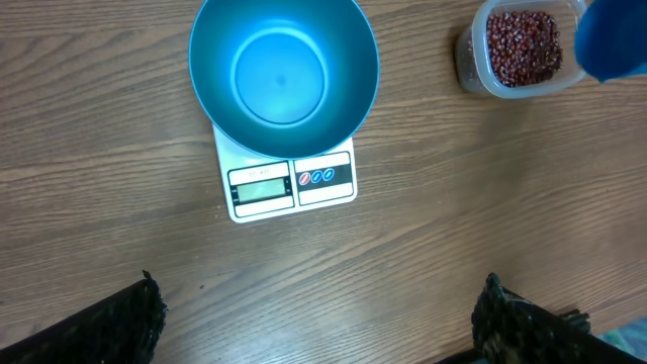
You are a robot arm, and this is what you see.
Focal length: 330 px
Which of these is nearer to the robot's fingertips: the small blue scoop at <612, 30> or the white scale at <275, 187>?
Go with the white scale.
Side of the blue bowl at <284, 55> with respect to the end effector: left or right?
Left!
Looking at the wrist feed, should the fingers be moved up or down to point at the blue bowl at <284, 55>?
Shift up.
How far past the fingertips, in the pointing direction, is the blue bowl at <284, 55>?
0.299 meters more.
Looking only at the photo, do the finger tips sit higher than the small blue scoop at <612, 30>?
No.
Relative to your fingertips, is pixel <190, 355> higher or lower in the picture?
In the picture, pixel <190, 355> appears lower than the fingertips.
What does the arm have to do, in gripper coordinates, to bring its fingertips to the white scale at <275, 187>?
It's 0.056 meters to the left, 0.097 meters down and 0.262 meters forward in the gripper's frame.
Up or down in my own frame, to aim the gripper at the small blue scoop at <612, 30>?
Move the gripper up.
